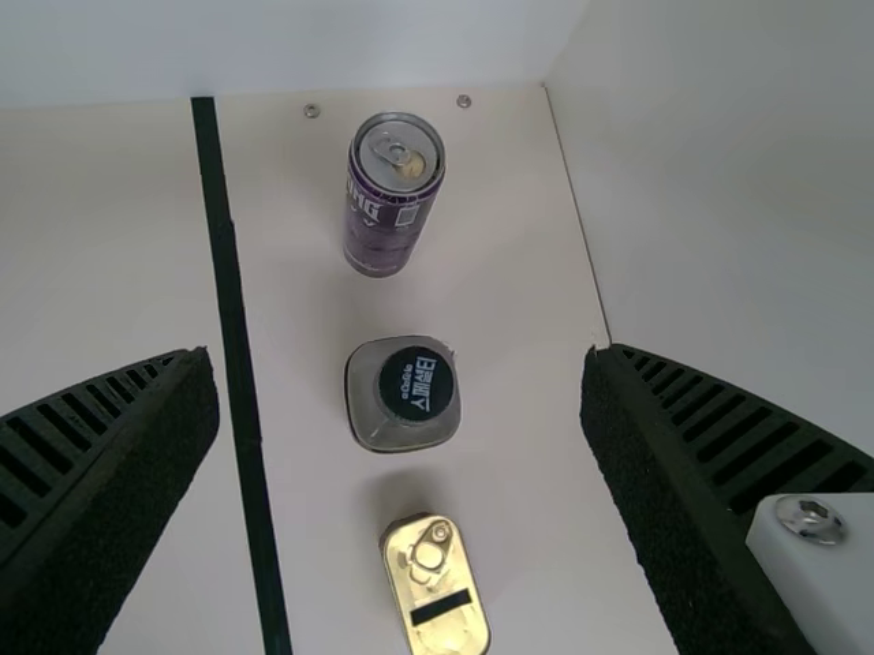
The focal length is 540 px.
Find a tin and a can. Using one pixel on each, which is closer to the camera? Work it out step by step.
Tin: at (426, 562), depth: about 36.2 cm
Can: at (396, 150), depth: about 31.0 cm
Compare the depths: 31.0 < 36.2
Answer: can
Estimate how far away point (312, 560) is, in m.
0.39
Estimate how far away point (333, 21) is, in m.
0.40
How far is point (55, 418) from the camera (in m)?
0.08
